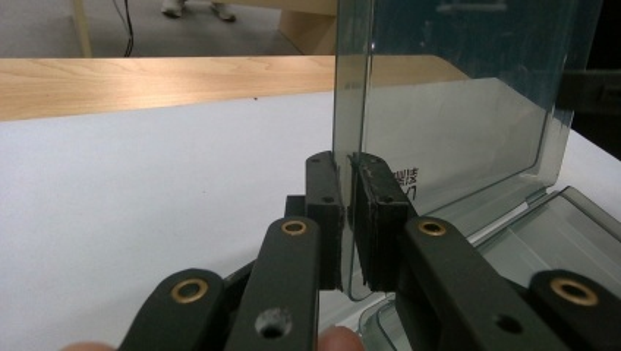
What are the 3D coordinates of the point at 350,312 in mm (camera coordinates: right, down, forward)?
(19, 64, 148)

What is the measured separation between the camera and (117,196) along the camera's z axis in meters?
0.156

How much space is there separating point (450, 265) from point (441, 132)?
4.80 inches

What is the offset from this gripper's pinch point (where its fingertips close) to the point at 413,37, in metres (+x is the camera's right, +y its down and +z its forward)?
(0.036, -0.063, 0.028)

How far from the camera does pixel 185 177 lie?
176 millimetres

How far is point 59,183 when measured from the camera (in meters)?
0.151

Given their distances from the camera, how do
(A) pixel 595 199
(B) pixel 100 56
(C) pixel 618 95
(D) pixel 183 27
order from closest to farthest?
(C) pixel 618 95
(A) pixel 595 199
(B) pixel 100 56
(D) pixel 183 27

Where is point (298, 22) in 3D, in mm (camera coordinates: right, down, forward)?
(-75, -930, 1923)

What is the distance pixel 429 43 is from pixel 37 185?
0.195 m

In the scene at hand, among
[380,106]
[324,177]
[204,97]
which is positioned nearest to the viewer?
[324,177]

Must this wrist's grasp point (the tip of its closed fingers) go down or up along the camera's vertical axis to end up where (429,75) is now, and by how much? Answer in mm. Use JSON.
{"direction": "up", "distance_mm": 51}

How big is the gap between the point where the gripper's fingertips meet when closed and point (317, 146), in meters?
0.120

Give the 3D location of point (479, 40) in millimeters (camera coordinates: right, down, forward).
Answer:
(89, -72, 166)

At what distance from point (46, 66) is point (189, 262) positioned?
0.209m

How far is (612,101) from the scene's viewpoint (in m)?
0.189

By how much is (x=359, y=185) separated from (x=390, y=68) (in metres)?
0.069

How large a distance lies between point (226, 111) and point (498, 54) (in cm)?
17.4

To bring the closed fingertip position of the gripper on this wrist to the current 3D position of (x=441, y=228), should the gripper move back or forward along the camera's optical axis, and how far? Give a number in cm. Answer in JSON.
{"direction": "back", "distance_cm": 3.7}

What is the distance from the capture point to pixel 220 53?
5.627ft

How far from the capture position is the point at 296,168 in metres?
0.208

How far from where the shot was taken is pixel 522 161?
0.678 feet

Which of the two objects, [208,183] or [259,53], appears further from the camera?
[259,53]

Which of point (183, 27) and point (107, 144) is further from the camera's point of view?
point (183, 27)

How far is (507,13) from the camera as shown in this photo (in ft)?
0.553

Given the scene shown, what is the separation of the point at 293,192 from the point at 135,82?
0.169m

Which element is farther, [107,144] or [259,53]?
[259,53]

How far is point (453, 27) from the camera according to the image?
0.505ft
